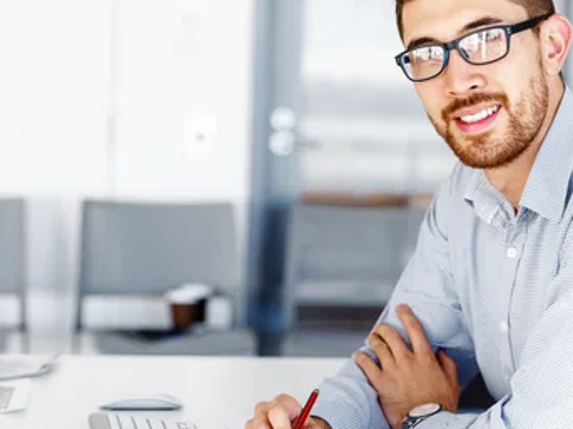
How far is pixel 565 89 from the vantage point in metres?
1.70

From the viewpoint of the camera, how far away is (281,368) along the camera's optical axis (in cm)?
213

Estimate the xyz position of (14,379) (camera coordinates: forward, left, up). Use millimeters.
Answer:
(1950, 456, -278)

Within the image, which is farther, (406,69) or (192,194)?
(192,194)

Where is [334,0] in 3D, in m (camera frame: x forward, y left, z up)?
(4.45, -0.19, 0.83)

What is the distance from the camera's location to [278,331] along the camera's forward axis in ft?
14.8

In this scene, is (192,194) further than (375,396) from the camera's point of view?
Yes

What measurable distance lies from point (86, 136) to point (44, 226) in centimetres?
37

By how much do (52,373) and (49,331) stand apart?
2.44 metres

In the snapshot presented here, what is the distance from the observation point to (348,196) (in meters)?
4.51

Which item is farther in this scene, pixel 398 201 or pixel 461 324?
pixel 398 201

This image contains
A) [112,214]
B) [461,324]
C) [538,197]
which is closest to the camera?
[538,197]

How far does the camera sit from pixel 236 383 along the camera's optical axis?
1.98 meters

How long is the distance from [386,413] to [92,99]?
292cm

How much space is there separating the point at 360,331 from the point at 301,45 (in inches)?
45.0

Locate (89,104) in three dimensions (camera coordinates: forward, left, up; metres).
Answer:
(4.34, 0.74, 0.41)

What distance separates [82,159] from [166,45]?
530 millimetres

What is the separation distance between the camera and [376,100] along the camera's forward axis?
4497 mm

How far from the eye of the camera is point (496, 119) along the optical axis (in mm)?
1641

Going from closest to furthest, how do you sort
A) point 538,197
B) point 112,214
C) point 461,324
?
point 538,197 → point 461,324 → point 112,214

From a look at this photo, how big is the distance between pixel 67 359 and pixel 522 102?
99 centimetres

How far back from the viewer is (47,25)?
430 cm

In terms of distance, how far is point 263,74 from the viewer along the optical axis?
4417mm
